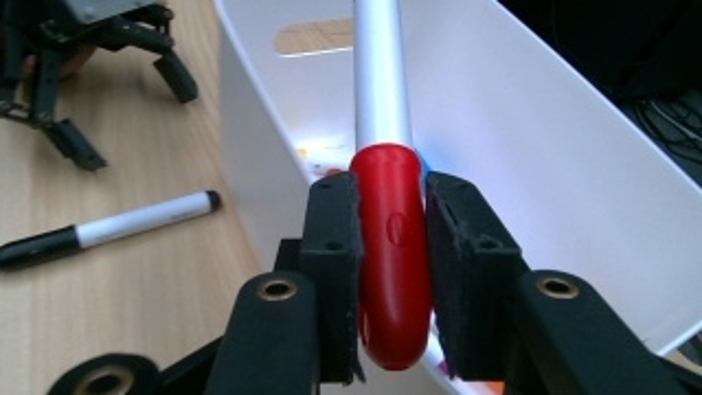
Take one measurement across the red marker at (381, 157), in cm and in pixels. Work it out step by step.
Physical size ≈ 1.5 cm
Endpoints: (353, 159), (417, 156)
Size in the image = sqrt((417 - 353)^2 + (159 - 156)^2) = 64 px
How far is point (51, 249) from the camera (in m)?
0.278
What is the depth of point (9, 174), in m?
0.318
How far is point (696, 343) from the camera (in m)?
0.358
